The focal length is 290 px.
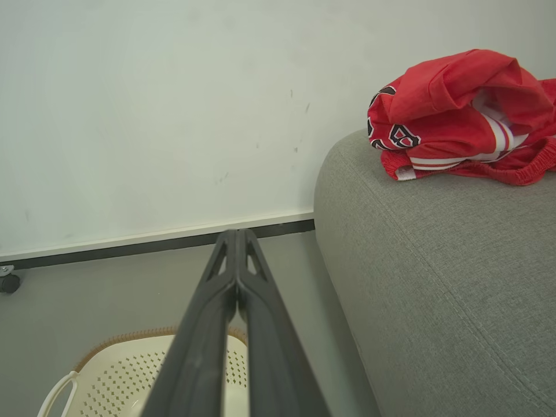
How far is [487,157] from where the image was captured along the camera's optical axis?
1.000 ft

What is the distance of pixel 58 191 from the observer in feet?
2.217

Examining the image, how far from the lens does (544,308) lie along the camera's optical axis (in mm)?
210

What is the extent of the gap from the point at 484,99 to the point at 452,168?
8.0cm

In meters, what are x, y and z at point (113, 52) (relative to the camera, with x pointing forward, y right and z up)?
(0.541, -0.326, 0.312)

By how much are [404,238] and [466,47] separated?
1.684 ft

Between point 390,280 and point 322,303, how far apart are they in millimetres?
324

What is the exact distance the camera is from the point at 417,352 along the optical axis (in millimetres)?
260

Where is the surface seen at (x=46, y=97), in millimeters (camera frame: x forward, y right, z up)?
(564, -499, 243)

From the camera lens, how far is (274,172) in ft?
2.336

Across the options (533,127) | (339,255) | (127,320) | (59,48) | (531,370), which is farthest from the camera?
(127,320)

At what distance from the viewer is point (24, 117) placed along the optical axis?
1.894 ft

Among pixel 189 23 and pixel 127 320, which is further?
pixel 127 320

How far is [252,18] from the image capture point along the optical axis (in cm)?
54.2

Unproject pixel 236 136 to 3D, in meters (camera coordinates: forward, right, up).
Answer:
(0.654, -0.096, 0.166)

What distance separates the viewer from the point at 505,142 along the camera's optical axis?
289 mm

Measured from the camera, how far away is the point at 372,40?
0.584 metres

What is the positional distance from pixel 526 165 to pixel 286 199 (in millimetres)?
502

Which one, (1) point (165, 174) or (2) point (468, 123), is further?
(1) point (165, 174)

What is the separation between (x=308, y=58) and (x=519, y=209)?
18.10 inches

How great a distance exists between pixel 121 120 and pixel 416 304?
0.654 metres

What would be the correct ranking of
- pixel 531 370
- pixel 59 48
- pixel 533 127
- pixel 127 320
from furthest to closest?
pixel 127 320 > pixel 59 48 > pixel 533 127 > pixel 531 370

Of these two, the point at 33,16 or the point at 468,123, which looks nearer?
the point at 468,123
